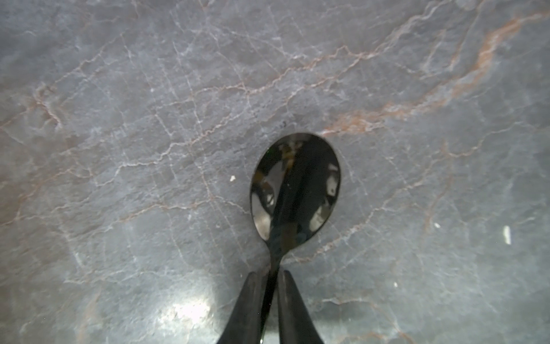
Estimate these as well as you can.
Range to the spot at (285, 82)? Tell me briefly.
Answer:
98 mm.
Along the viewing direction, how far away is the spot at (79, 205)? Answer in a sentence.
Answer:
That's 98 mm.
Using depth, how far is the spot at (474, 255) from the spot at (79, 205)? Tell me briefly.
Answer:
Just about 204 mm.
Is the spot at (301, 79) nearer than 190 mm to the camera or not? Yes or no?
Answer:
Yes.
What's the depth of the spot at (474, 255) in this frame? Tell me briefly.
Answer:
Estimated at 100 mm.
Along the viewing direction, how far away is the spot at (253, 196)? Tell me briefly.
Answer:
Roughly 85 mm.
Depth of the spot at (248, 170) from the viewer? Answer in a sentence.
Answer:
It's 98 mm away.
